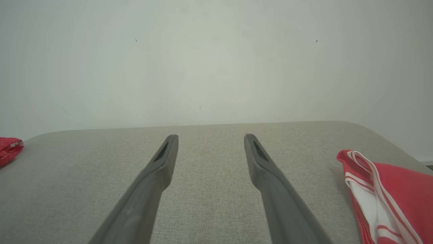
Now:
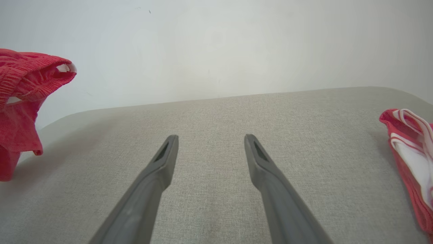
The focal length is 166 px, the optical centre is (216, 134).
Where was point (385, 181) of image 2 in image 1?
[341, 218]
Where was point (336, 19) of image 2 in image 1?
[305, 61]
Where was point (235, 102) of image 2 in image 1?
[213, 132]
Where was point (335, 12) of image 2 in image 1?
[304, 55]
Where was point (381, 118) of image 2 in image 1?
[338, 157]
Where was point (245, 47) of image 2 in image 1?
[225, 80]
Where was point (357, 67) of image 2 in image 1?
[325, 102]
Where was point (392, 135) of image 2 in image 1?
[346, 174]
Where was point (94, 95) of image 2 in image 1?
[72, 114]
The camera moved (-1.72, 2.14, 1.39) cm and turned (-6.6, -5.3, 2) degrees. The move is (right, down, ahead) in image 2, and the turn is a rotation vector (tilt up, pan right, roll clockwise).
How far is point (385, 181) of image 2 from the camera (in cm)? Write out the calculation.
In image 1: (341, 218)
Lens distortion: too large to triangulate
Depth by eye ≈ 18.0 cm
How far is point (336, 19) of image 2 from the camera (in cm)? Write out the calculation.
In image 1: (305, 61)
Lens distortion: small
Corrected for the turn = (305, 61) rotated by (6.6, 5.3, -2) degrees = (329, 28)
Parallax in y = 28 - 19 = 9 px, too small to triangulate
Depth by eye ≈ 42.8 cm
